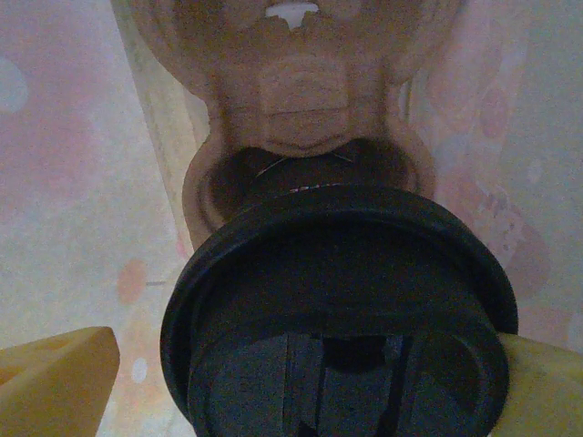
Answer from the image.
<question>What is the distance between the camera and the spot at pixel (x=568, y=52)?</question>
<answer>15.5 centimeters.</answer>
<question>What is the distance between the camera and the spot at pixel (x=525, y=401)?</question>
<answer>7.4 centimeters.</answer>
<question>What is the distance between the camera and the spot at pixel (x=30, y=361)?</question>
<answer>7.2 centimeters.</answer>
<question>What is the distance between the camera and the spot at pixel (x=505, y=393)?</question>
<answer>8.0 centimeters.</answer>
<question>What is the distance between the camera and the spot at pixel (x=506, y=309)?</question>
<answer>9.1 centimeters.</answer>
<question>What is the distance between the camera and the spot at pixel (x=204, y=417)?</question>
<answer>8.3 centimeters.</answer>
